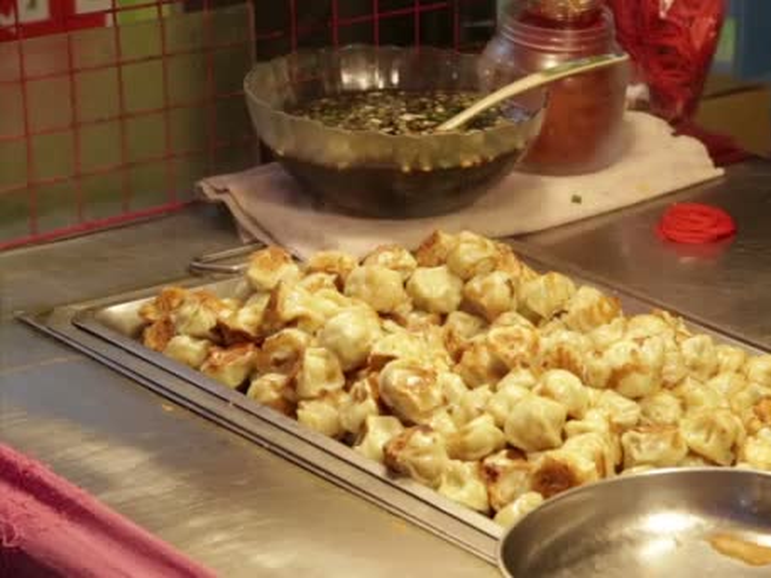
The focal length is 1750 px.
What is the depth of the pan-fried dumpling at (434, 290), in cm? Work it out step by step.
Edge pixels: (405, 286), (462, 286)
Real size ≈ 5.4 cm
Apparent size = 462 - 405 = 57 px
Depth = focal length × real size / apparent size = 1750 × 5.4 / 57 = 165.8 cm
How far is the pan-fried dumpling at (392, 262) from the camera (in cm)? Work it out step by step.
Edge pixels: (369, 252), (417, 267)
Real size ≈ 4.9 cm
Apparent size = √((417 - 369)² + (267 - 252)²) = 50 px
Depth = focal length × real size / apparent size = 1750 × 4.9 / 50 = 171.5 cm
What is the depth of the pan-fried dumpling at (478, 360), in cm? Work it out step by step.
Edge pixels: (466, 343), (493, 382)
Real size ≈ 4.1 cm
Apparent size = √((493 - 466)² + (382 - 343)²) = 47 px
Depth = focal length × real size / apparent size = 1750 × 4.1 / 47 = 152.7 cm
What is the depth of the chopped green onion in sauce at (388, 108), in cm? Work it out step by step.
Edge pixels: (289, 109), (510, 116)
Real size ≈ 25.0 cm
Apparent size = √((510 - 289)² + (116 - 109)²) = 221 px
Depth = focal length × real size / apparent size = 1750 × 25.0 / 221 = 198.0 cm
